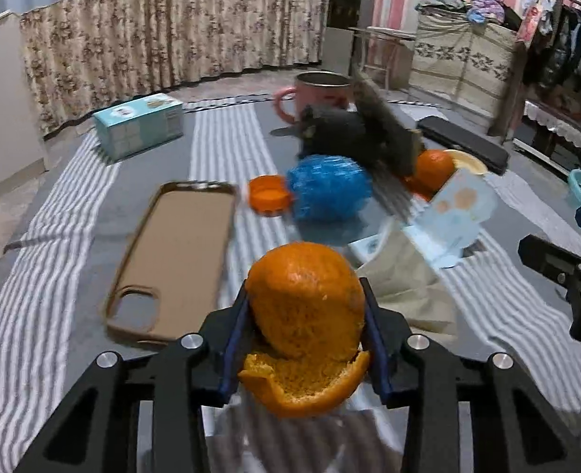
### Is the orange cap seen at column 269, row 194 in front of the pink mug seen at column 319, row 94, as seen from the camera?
Yes

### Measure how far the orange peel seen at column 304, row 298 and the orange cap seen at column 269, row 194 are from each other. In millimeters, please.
Roughly 172 millimeters

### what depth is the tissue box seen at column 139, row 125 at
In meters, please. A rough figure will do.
Roughly 0.30 meters

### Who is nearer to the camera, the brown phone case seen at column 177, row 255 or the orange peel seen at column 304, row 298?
The orange peel

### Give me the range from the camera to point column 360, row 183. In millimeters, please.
Roughly 219 millimeters

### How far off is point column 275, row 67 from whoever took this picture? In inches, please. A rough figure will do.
Roughly 106 inches

